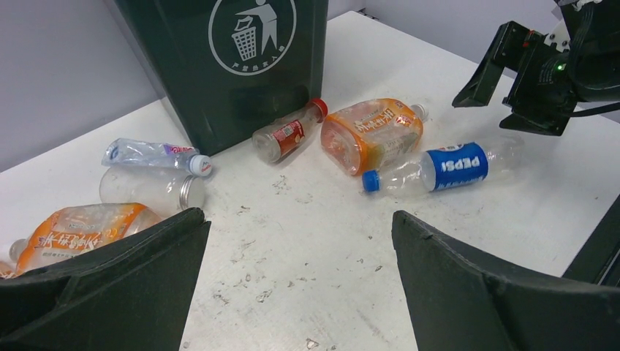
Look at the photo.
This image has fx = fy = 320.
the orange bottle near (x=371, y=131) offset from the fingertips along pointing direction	286 millimeters
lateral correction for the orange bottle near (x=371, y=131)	99 millimeters right
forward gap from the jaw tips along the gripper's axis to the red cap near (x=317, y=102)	376 millimeters
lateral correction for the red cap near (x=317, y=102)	right
